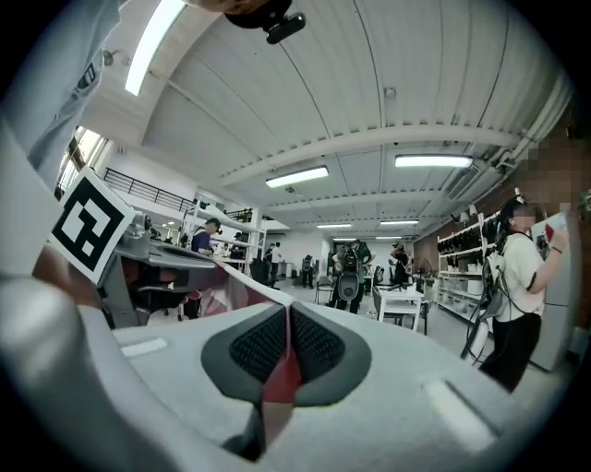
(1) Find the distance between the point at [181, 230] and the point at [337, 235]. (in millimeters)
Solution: 4761
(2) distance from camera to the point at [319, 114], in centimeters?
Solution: 139.8
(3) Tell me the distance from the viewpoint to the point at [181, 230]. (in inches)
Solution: 90.5
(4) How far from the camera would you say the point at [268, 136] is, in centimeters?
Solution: 181.4
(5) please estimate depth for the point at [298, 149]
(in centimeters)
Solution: 197.7
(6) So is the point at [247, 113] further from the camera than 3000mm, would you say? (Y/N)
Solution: N.
